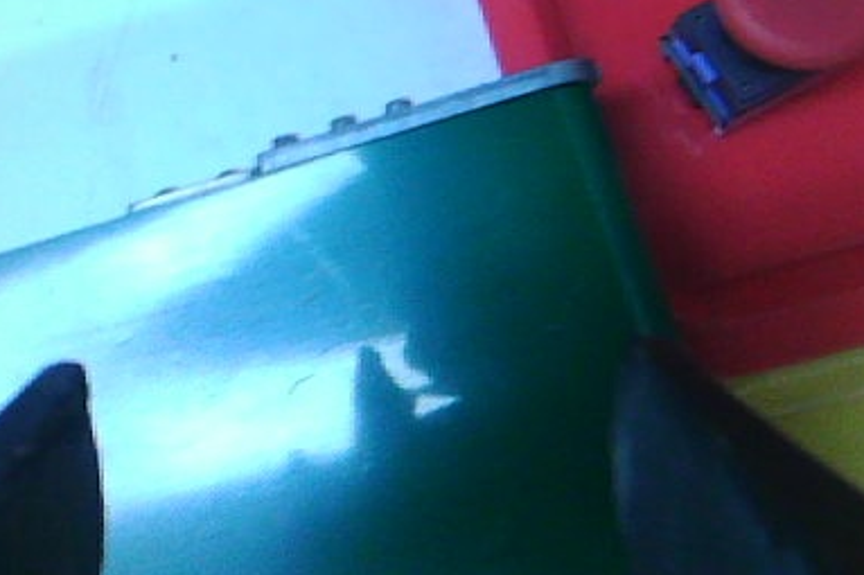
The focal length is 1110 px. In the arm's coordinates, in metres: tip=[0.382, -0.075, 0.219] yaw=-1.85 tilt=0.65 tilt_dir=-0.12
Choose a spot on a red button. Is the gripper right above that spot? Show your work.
Red button: at (786, 1)
Where the gripper would land: (441, 444)
Gap right in the image ≈ 0.077 m
Gap up in the image ≈ 0.089 m
Image right, in the arm's axes = (cos(yaw), sin(yaw)) = (cos(-1.85), sin(-1.85)) = (-0.276, -0.961)
Image up, in the arm's axes = (-sin(yaw), cos(yaw)) = (0.961, -0.276)
Move = gap right × image right + gap up × image up = 0.077 × (-0.276, -0.961) + 0.089 × (0.961, -0.276) = (0.064, -0.099) m
New position = tip + move = (0.382, -0.075) + (0.064, -0.099) = (0.446, -0.174) m
Length of the move = √(0.064² + (-0.099)²) = 0.118 m
Lined up (within 0.02 m)? 0.118 ≥ 0.02, so no
